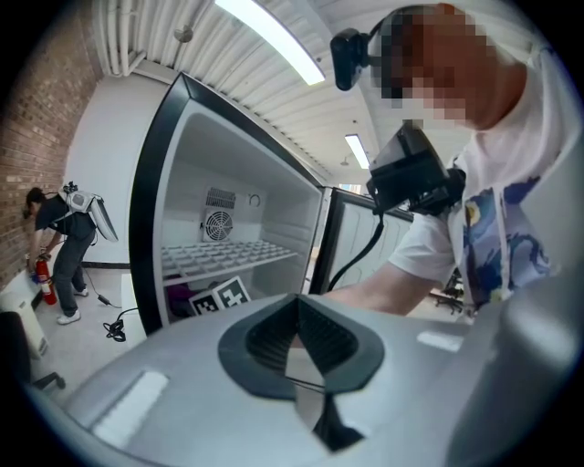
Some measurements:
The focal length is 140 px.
Query: I'd like the distance from the camera to the surface at (365, 165).
Result: around 2391 mm
Query: Looking at this photo, what's the depth of the surface at (292, 171)?
Result: around 231 mm
Query: Find out if the surface at (269, 157) is farther than 380 mm from the camera
(Y/N)
Result: N
Query: Would the surface at (346, 202) be more than 200 mm from the camera in this shot? (Y/N)
Result: Y
Query: Can you see whether the surface at (228, 210) or the surface at (224, 112) is farther from the camera?
Result: the surface at (228, 210)
Query: If I'm looking through this camera, how far away is the surface at (331, 158)?
Result: around 3184 mm
Query: how far is the surface at (224, 112) from the surface at (228, 210) in real life
Result: around 279 mm
Query: Measure the surface at (269, 157) to the surface at (292, 171), straight line.
Result: around 60 mm
